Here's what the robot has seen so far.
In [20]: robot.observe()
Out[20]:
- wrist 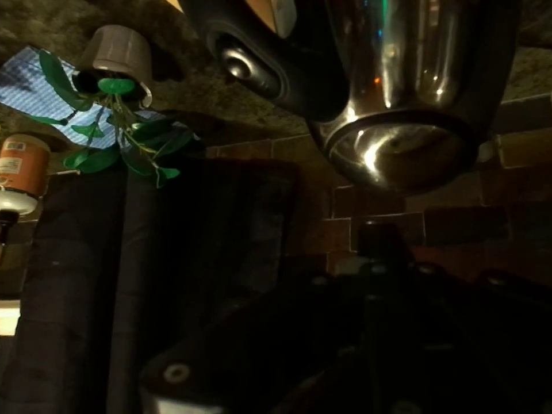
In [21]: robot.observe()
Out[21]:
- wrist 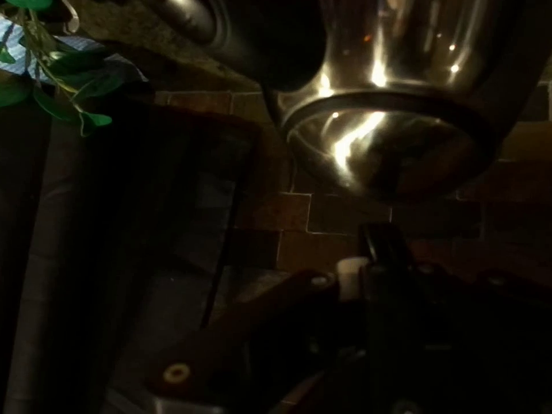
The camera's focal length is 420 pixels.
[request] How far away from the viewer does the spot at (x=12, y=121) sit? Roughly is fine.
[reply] Looks like 608 millimeters.
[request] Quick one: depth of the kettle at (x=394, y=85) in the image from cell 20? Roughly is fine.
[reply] Roughly 210 millimeters.
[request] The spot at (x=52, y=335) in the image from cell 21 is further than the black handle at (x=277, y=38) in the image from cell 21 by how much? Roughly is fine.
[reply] The gap is 377 millimeters.
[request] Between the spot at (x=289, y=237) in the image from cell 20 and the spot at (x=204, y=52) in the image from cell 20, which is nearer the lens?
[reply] That would be the spot at (x=204, y=52) in the image from cell 20.
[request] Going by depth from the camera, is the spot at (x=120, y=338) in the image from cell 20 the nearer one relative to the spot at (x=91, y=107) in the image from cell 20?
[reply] Nope
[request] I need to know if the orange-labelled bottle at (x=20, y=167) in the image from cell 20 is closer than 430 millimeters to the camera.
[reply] Nope
